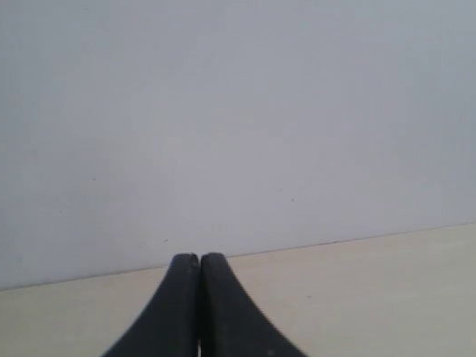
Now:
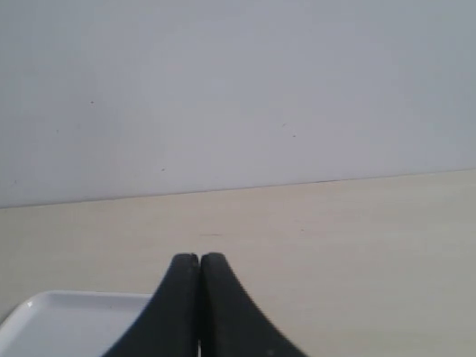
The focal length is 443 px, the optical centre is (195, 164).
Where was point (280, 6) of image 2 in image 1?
[273, 81]
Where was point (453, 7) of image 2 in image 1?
[438, 72]
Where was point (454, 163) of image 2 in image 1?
[460, 220]
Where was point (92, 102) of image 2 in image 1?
[99, 179]
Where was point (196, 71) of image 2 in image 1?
[197, 144]
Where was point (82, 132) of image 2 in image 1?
[90, 209]
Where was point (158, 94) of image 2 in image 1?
[162, 167]
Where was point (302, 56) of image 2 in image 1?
[298, 125]
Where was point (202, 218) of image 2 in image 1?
hidden
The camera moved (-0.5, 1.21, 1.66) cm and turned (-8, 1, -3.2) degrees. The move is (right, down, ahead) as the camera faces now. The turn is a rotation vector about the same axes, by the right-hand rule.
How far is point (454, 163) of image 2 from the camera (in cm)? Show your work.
Match in image 1: (460, 220)
Lens distortion: small
Corrected for the turn = (460, 220) rotated by (8, -1, 3.2) degrees = (445, 172)
Parallax in x = 445 - 454 = -9 px, too small to triangulate
Depth ≈ 68.3 cm
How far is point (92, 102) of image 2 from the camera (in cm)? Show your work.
Match in image 1: (99, 179)
Lens distortion: small
Corrected for the turn = (99, 179) rotated by (8, -1, 3.2) degrees = (91, 111)
Parallax in y = 111 - 102 = 9 px, too small to triangulate
Depth ≈ 66.6 cm
